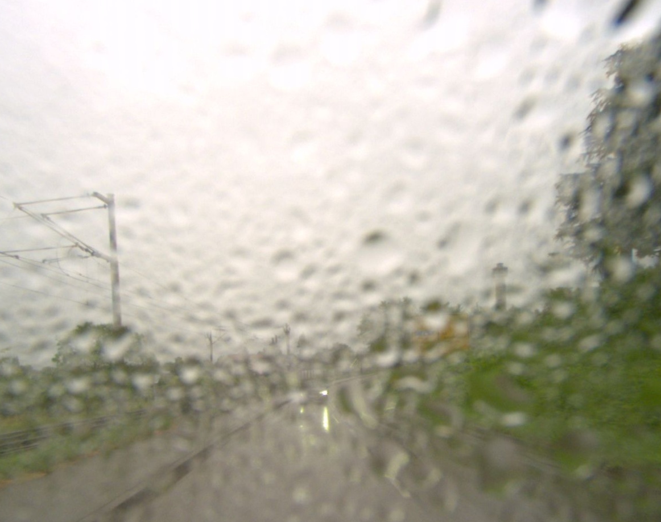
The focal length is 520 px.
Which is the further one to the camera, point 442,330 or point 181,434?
point 442,330

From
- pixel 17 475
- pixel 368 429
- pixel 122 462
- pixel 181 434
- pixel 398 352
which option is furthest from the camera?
pixel 398 352

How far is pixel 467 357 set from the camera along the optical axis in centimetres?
2507

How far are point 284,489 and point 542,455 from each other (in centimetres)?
553

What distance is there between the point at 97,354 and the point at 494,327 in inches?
1758

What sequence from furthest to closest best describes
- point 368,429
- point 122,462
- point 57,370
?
point 57,370 → point 368,429 → point 122,462

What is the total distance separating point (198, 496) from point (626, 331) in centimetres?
1997

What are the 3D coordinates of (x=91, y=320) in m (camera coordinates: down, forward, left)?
(7.75, 65.86, 31.18)

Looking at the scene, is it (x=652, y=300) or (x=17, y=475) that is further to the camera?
(x=652, y=300)

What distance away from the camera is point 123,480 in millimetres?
7186

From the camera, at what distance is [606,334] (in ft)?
71.5

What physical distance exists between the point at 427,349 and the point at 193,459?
21353 mm

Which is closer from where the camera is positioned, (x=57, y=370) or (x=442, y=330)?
(x=442, y=330)

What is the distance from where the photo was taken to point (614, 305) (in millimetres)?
22825

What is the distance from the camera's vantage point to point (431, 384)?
2536cm

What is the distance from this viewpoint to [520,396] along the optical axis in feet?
49.8

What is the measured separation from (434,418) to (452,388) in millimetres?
2337

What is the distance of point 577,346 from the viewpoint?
24.3 meters

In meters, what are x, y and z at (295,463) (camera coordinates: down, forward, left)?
(3.89, 9.48, 0.68)

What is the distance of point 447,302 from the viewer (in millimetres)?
60577

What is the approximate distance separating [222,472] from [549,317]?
24.4 m

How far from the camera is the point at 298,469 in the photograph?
855 centimetres

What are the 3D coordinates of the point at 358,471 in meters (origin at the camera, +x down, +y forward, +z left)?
(3.64, 8.55, -0.49)
